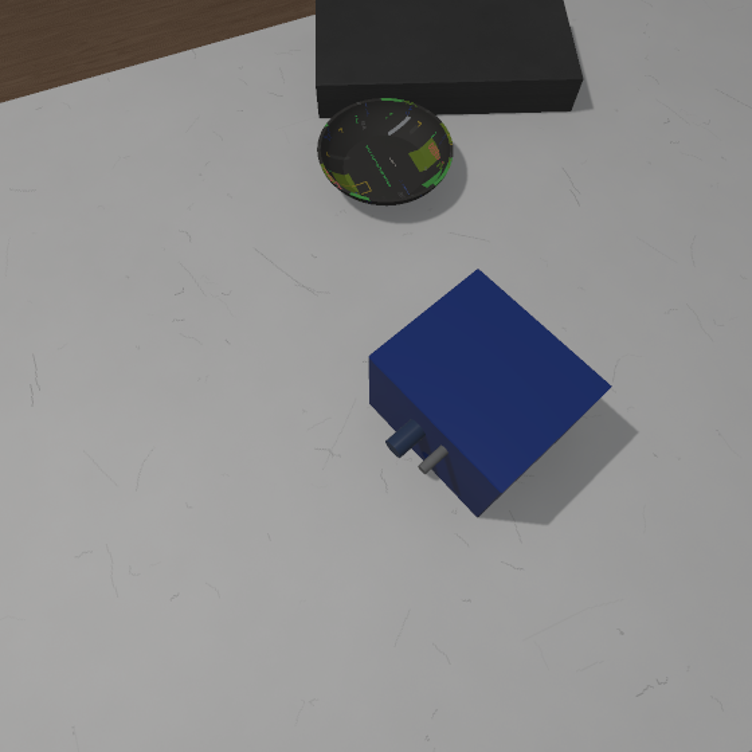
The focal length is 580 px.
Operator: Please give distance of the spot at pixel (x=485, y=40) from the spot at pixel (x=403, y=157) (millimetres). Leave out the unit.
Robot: 102
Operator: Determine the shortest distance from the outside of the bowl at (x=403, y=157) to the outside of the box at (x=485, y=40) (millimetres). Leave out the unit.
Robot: 7
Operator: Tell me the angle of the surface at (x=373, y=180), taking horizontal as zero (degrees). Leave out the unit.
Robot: 0
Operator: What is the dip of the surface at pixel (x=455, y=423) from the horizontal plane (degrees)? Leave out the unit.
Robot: 0
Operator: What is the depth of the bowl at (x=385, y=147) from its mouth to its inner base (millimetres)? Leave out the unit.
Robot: 16
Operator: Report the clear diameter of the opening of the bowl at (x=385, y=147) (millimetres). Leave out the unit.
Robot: 81
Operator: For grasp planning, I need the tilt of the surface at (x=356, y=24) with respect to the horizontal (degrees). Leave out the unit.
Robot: 0
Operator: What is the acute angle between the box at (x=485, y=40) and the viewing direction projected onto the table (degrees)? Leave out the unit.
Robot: 87
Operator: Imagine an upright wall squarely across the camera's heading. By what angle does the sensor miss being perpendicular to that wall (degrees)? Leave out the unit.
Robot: 23
